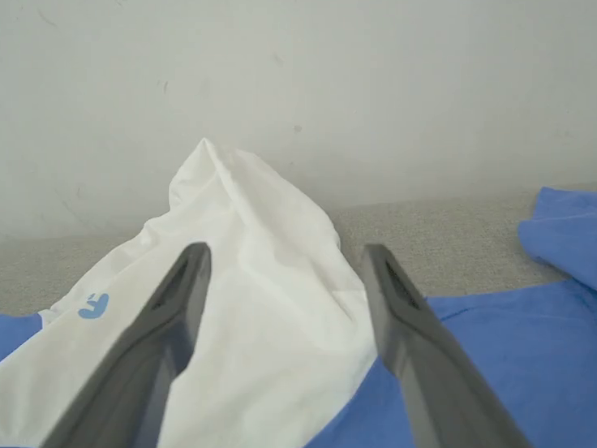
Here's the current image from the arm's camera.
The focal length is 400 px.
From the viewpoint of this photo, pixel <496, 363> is 21.7 centimetres away.
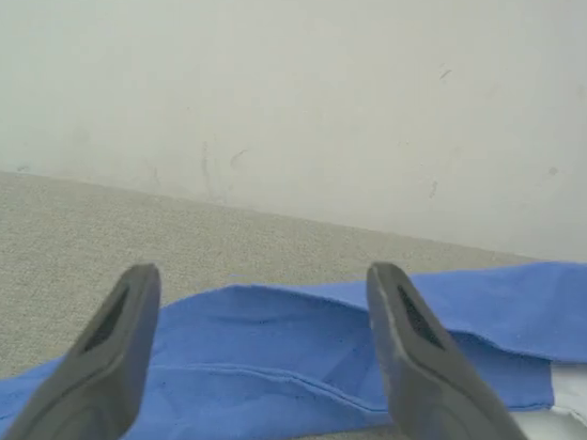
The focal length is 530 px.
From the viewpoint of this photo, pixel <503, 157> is 58.9 centimetres away.
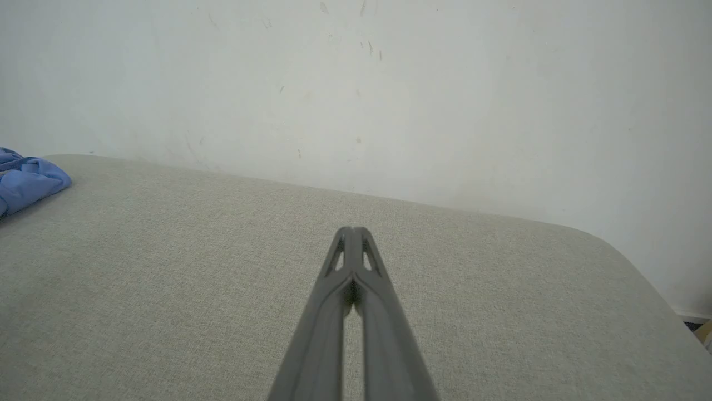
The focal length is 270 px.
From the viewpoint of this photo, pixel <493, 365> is 22.1 centimetres away.
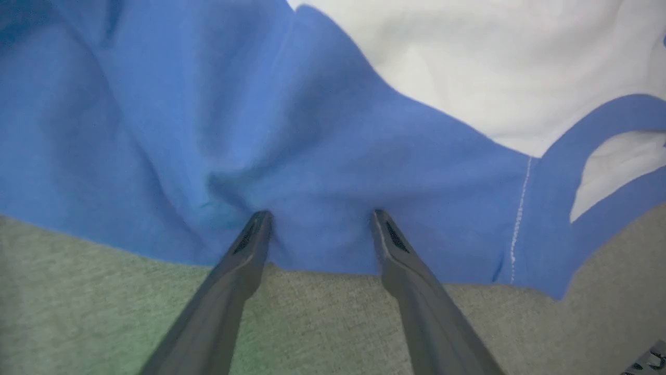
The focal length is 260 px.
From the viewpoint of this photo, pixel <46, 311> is 7.6 centimetres away.
